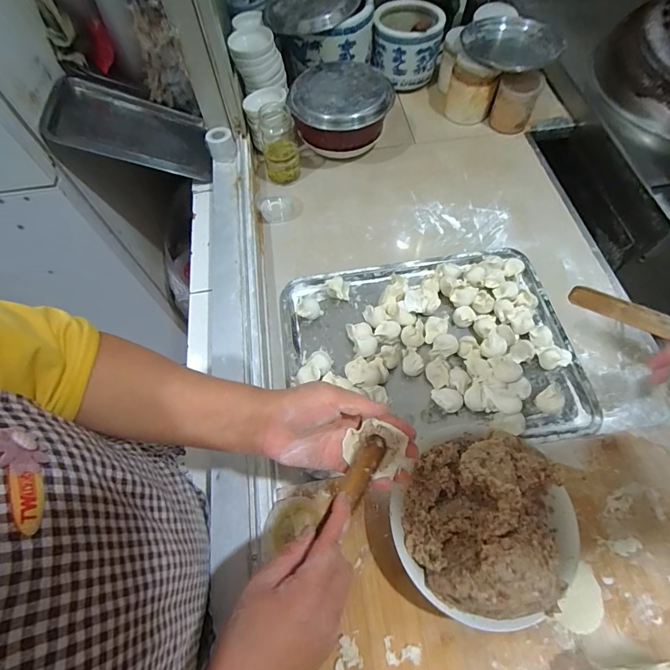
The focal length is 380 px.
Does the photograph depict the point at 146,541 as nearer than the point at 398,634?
Yes

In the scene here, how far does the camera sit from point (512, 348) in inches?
23.23

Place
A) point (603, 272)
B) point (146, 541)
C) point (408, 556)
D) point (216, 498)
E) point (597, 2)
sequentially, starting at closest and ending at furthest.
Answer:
point (146, 541)
point (408, 556)
point (216, 498)
point (603, 272)
point (597, 2)

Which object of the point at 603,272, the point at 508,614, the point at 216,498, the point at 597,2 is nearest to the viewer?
the point at 508,614

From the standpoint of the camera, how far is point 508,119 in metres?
0.82

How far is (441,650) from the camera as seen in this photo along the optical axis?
0.41 metres

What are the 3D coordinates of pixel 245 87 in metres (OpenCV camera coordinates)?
(-0.182, -0.504, 0.773)

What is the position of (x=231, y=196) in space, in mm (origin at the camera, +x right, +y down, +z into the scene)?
(-191, -255, 696)

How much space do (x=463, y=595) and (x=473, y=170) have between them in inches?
29.44

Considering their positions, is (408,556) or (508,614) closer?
(508,614)

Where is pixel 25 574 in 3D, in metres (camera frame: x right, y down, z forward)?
(-0.158, 0.122, 0.194)

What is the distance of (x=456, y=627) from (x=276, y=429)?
31.8cm

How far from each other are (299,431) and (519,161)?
755 millimetres

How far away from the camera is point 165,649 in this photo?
289 mm

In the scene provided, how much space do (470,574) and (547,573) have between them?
0.07 metres

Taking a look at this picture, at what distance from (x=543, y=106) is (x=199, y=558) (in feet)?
3.55

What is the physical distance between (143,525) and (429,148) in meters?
0.84

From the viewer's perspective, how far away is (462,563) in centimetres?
36.5

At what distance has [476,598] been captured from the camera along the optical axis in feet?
1.13

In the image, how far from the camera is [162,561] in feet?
1.00

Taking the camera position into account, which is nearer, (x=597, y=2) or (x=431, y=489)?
(x=431, y=489)

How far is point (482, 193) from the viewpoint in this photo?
2.483ft

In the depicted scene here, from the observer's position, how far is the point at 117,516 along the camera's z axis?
274 mm
